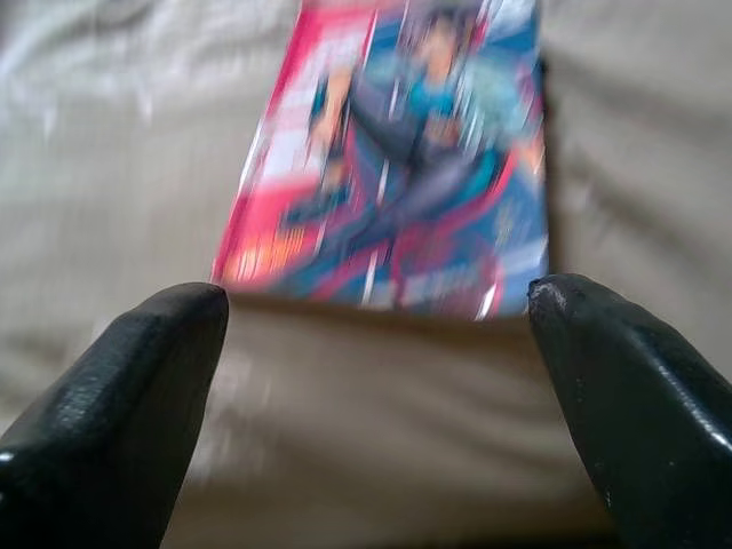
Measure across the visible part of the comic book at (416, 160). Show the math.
Physical size ≈ 12.5 cm
Edge pixels: (246, 160), (542, 160)
Size in pixels = 542 − 246 = 296 px
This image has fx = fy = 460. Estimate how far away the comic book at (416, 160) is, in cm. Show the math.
Depth = focal length × physical size / size in pixels = 460 × 12.5 / 296 = 19.4 cm
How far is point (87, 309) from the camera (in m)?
0.18
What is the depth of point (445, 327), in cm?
16.2
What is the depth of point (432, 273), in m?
0.17
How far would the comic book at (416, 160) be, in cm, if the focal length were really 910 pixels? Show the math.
Depth = focal length × physical size / size in pixels = 910 × 12.5 / 296 = 38.4 cm
